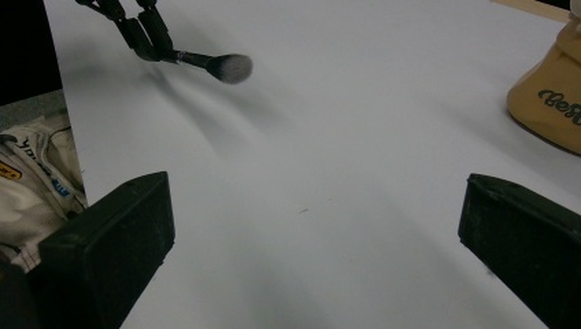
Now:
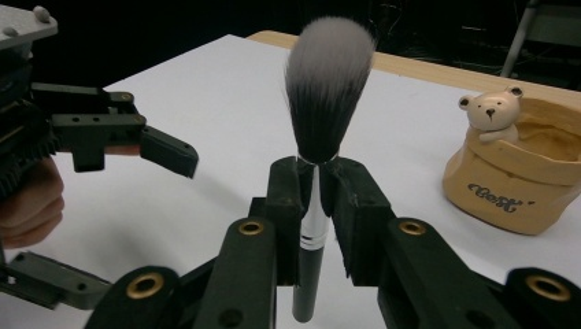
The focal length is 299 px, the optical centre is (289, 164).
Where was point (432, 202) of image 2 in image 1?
[490, 115]
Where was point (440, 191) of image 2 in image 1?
[502, 105]
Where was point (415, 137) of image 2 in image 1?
[490, 58]
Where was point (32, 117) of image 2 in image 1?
out of view
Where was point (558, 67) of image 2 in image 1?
out of view
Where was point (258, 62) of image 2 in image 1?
out of view
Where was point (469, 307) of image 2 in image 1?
on the gripper
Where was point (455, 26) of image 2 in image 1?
out of view
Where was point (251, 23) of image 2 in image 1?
out of view
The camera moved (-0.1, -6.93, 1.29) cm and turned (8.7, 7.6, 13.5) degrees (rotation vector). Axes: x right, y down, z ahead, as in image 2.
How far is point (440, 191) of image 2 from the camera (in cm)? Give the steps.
Same point in image 1: (502, 105)
Lens distortion: small
Without the rotation = (502, 105) rotated by (-8.7, -7.6, -13.5) degrees = (430, 115)
Shift in y = 115 − 191 = -76 px
Pixels from centre = 115 − 164 = -49 px
Depth = (focal length × move down − pixels from centre × move ahead) / shift = (299 × (-6.93) − (-49) × 1.29) / (-76) = (-2072.07 − (-63.21)) / (-76) = -2008.86 / (-76) = 26.4 cm
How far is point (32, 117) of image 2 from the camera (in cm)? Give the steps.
Same point in image 1: out of view, so can't triangulate
Estimated depth ≈ 16.2 cm
